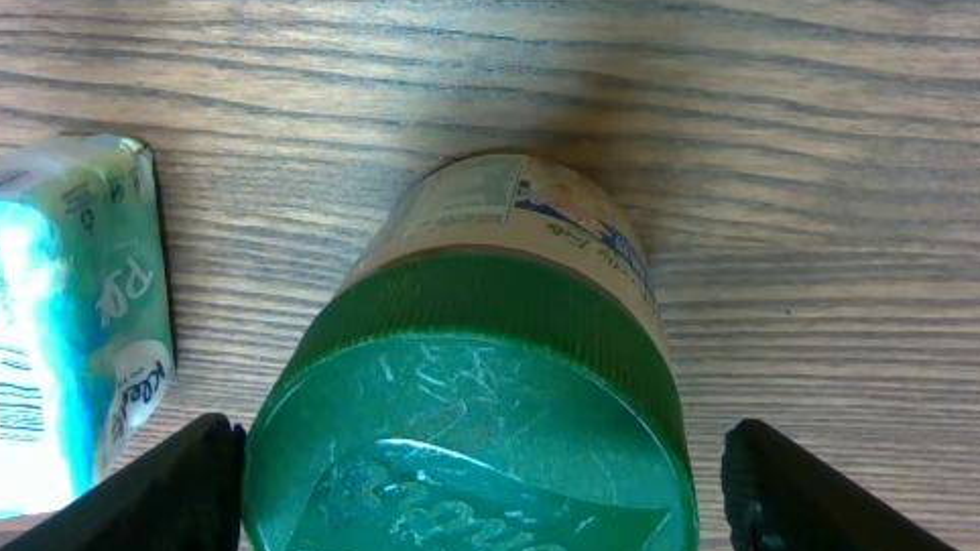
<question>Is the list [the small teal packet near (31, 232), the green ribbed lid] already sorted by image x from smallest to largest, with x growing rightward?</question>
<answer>Yes</answer>
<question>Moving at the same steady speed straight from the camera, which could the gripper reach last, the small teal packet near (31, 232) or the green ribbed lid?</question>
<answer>The small teal packet</answer>
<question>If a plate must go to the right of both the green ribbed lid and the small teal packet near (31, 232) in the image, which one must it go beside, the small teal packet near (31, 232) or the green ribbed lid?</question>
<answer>The green ribbed lid</answer>
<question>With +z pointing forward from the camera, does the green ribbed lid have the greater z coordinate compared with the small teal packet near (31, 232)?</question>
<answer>No</answer>
